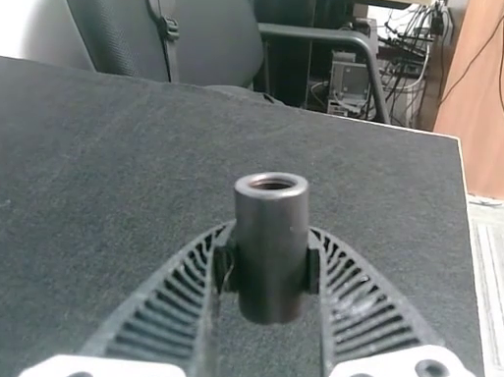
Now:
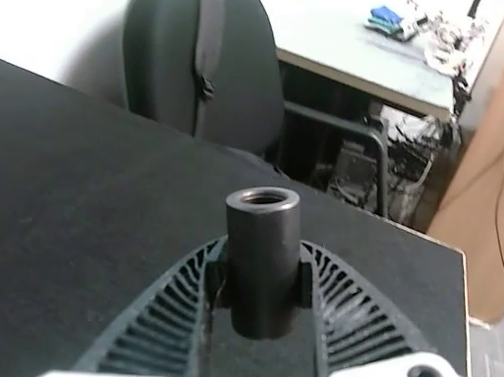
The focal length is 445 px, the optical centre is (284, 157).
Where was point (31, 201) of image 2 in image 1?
[6, 183]
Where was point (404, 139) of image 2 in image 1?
[395, 36]
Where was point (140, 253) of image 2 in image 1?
[125, 210]
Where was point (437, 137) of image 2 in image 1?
[428, 26]
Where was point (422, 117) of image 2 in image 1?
[406, 7]
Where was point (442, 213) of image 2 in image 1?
[446, 103]
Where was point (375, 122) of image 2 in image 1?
[361, 24]
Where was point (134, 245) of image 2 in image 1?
[118, 204]
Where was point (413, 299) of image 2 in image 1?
[410, 195]
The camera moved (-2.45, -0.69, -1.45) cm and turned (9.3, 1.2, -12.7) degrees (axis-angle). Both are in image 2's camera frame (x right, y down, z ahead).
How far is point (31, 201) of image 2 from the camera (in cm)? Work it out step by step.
In image 1: (6, 183)
Lens distortion: small
Corrected for the turn = (6, 183) rotated by (-9.3, -1.2, 12.7) degrees = (-17, 192)
Shift in x = -17 - 31 = -48 px
Pixels from centre = -17 - 284 = -301 px
Depth = (focal length * move right - pixels from centre * move ahead) / shift = (445 * (-2.45) - (-301) * (-1.45)) / (-48) = (-1090.25 - 436.45) / (-48) = -1526.7 / (-48) = 31.8 cm
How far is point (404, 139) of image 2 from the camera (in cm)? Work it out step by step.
In image 1: (395, 36)
Lens distortion: small
Corrected for the turn = (395, 36) rotated by (-9.3, -1.2, 12.7) degrees = (398, 136)
Shift in x = 398 - 404 = -6 px, too small to triangulate
Depth by eye: about 134.2 cm
